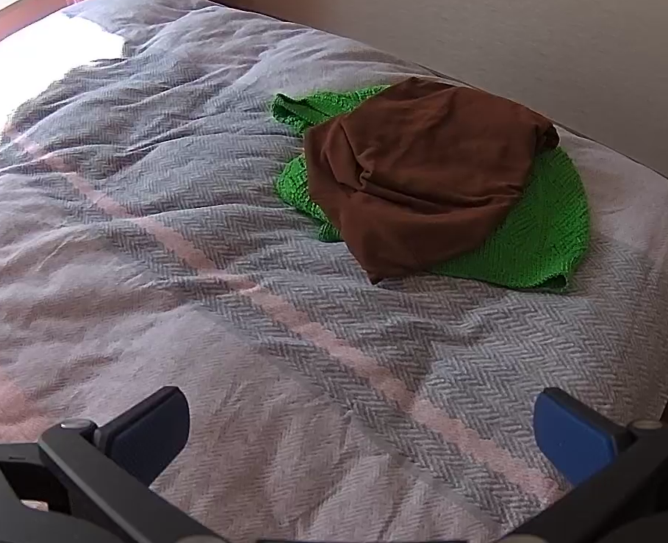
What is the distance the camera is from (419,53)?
184.0 centimetres

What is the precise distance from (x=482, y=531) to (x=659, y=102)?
56.51 inches

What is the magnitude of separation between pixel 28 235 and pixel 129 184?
17.3cm

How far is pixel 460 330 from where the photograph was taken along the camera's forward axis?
1.943 ft

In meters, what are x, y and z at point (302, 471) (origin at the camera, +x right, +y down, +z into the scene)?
(-0.031, 0.189, 0.499)

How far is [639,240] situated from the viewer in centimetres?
64.0

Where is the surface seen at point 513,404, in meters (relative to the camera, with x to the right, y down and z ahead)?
(0.179, 0.134, 0.523)

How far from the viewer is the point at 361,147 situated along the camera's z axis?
0.721m

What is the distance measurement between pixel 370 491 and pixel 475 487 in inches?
3.92

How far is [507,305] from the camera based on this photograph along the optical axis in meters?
0.599

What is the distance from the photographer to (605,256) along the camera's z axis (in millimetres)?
622

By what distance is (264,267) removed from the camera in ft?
2.213

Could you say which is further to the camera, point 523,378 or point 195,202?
point 195,202

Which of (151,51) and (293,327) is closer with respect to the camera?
(293,327)

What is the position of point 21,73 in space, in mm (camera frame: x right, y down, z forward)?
(-686, -425, 1006)

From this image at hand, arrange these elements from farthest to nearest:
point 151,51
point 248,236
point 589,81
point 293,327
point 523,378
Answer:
point 589,81 > point 151,51 > point 248,236 > point 293,327 > point 523,378

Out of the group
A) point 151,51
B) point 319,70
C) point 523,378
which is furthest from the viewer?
point 151,51

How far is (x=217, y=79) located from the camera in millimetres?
935

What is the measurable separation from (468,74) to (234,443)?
1.614 metres

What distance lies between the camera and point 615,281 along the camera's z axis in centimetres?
59.7

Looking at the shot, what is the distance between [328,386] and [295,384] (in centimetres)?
3.4

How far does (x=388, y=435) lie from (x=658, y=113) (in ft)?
4.613

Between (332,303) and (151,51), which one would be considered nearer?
(332,303)
